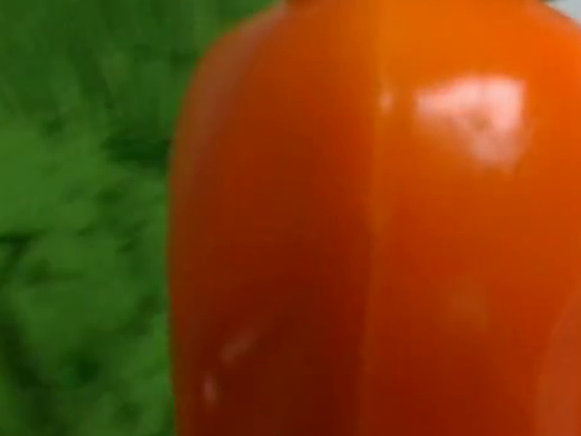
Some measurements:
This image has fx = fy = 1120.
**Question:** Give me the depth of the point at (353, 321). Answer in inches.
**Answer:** approximately 2.9 inches

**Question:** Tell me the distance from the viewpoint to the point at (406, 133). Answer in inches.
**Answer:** approximately 2.9 inches

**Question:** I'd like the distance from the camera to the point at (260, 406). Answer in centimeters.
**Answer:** approximately 7.8 centimeters

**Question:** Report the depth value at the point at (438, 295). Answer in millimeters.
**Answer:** approximately 73 millimeters

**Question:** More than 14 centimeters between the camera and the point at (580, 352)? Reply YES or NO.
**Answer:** NO

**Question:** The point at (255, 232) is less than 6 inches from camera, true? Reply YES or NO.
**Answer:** YES

